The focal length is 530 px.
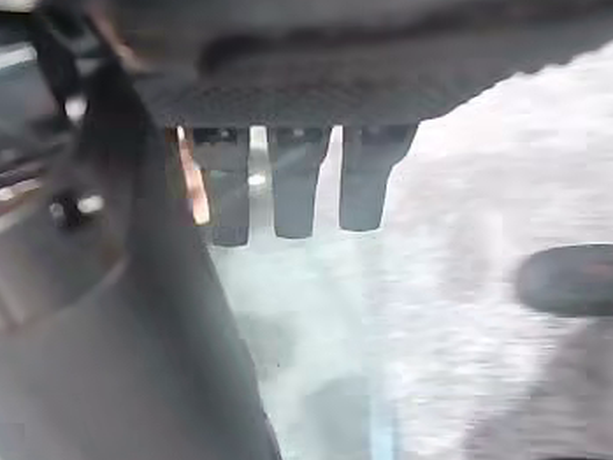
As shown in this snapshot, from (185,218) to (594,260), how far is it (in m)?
0.576

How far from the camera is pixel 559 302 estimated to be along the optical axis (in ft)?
1.897

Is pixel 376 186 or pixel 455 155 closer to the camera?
pixel 376 186

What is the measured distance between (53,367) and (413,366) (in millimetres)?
623

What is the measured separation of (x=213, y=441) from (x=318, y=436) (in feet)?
2.185

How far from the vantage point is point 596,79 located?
0.568 m

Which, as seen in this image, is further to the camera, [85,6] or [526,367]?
[526,367]

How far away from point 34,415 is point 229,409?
1.11 inches

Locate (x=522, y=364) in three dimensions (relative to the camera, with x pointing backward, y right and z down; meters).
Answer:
(-0.597, 0.230, 0.146)

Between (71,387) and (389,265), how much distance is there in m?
0.604

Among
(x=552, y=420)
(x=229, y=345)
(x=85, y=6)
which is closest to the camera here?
(x=85, y=6)

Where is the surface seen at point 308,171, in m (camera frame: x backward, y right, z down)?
(-0.123, 0.000, -0.013)

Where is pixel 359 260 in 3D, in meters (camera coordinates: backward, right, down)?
(-0.663, 0.062, 0.037)

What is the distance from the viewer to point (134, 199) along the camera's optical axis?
0.201 feet

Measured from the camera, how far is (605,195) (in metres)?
0.568

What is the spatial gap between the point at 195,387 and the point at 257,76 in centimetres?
4.2

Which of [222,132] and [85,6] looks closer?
[85,6]

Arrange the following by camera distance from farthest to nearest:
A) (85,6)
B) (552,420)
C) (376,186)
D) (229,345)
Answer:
(552,420)
(376,186)
(229,345)
(85,6)

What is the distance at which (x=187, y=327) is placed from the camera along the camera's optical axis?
0.068 metres

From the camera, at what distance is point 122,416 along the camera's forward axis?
6.5 cm

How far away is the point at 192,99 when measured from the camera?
0.242 ft

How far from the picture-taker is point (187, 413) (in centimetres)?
7.1

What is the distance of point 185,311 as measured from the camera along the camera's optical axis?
2.69 inches
